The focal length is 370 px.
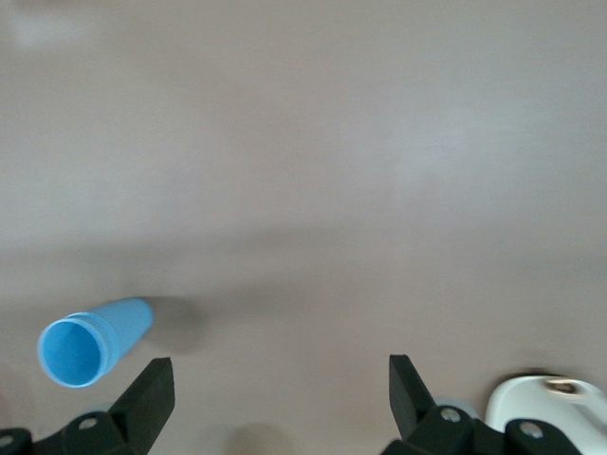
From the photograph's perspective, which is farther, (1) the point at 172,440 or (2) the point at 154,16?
(1) the point at 172,440

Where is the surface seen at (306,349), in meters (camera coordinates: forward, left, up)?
(0.518, -0.001, -0.170)

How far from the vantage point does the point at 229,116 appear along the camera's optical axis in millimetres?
492

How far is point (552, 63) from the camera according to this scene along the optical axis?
0.439 meters

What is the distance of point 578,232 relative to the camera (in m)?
0.458

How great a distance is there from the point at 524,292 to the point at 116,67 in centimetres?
62.7

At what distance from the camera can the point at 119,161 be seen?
1.701 ft

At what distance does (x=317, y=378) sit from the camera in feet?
1.710

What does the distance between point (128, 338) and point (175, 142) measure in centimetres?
26.8

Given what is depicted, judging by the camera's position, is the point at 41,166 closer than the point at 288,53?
No

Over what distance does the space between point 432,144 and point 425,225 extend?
0.104 metres

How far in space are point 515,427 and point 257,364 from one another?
472 millimetres

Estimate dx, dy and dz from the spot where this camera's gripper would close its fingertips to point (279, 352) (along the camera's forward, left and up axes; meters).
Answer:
(0.360, 0.027, -0.116)

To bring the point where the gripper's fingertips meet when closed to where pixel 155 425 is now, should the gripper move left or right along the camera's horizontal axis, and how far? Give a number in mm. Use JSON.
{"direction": "left", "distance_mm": 43}

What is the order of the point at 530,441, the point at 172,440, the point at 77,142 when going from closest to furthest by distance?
the point at 530,441
the point at 77,142
the point at 172,440

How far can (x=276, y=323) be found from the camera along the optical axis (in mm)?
519

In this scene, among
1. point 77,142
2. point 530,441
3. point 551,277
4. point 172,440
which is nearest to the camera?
point 530,441

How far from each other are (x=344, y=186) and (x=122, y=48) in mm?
358

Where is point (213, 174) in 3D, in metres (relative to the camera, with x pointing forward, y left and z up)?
(0.504, 0.126, 0.074)

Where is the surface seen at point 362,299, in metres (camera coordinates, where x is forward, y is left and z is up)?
(0.500, -0.077, -0.096)

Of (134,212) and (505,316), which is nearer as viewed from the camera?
(505,316)

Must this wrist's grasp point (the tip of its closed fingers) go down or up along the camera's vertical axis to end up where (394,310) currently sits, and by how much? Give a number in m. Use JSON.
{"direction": "down", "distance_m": 0.051}

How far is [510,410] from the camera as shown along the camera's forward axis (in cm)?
44.2

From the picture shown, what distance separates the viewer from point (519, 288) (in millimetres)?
474

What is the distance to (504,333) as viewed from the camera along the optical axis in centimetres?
48.3

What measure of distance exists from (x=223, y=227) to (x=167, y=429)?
1.086 feet

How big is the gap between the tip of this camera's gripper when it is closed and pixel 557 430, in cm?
10.3
